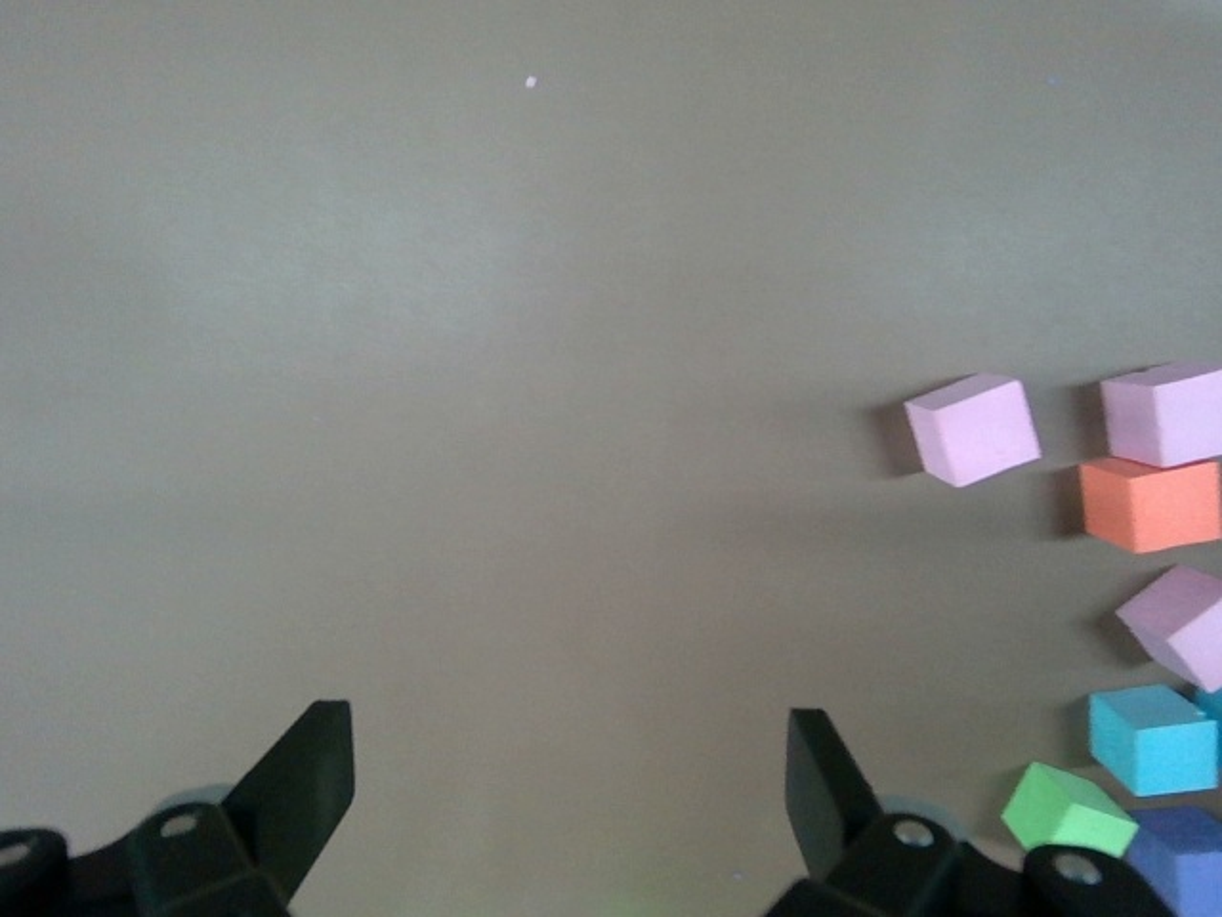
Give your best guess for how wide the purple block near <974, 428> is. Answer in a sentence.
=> A grasp on the purple block near <974, 428> requires a jaw opening of about 7.9 centimeters.
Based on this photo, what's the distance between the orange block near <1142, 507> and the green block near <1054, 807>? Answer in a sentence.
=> Between the orange block near <1142, 507> and the green block near <1054, 807>, the distance is 25.9 centimeters.
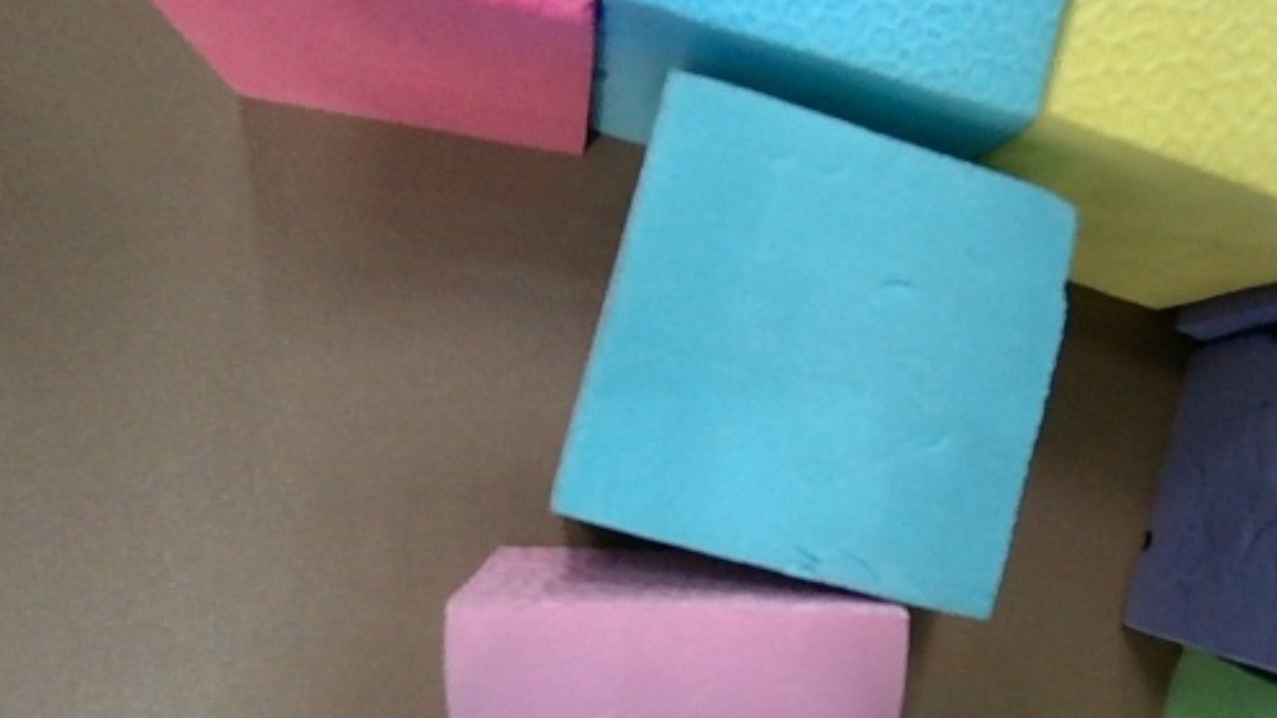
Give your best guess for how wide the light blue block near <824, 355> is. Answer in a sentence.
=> A grasp on the light blue block near <824, 355> requires a jaw opening of about 5.9 centimeters.
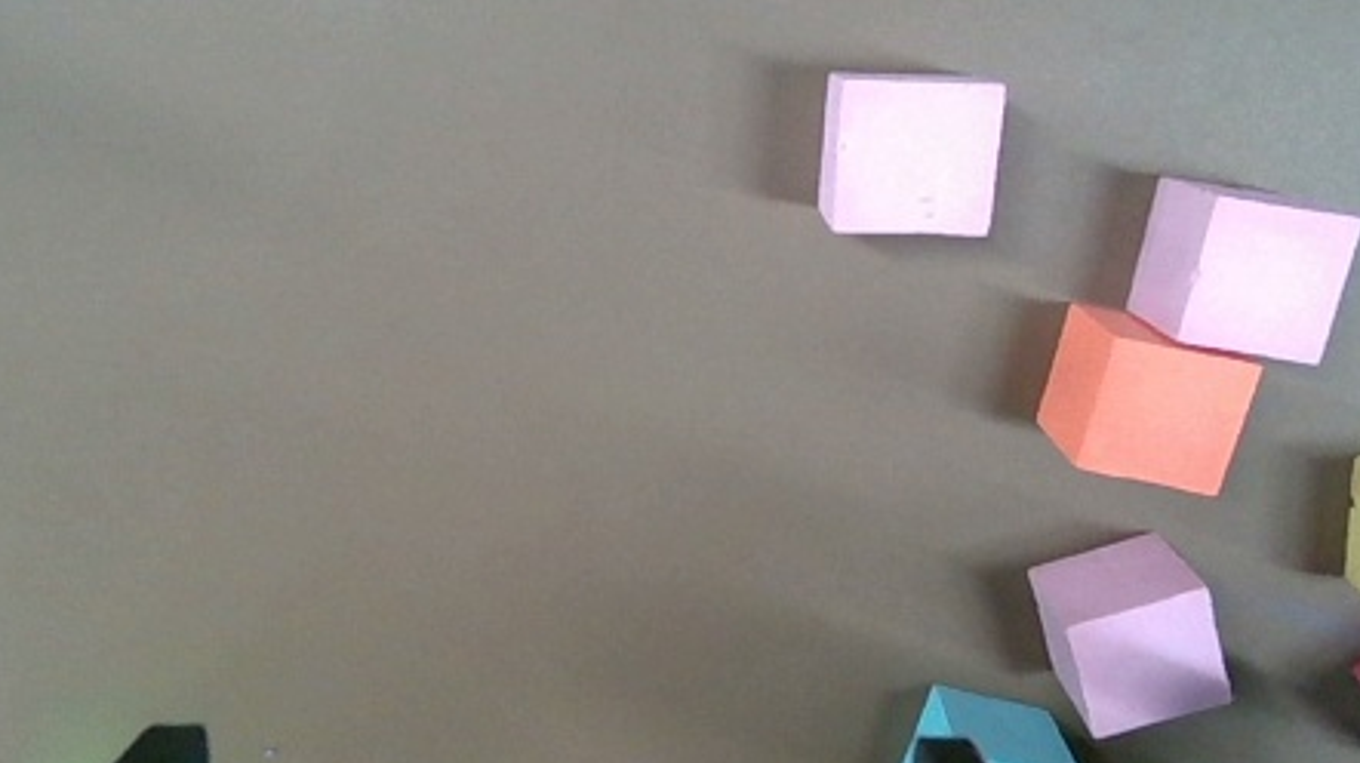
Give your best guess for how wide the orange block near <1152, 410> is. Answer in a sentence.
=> A grasp on the orange block near <1152, 410> requires a jaw opening of about 8.0 centimeters.
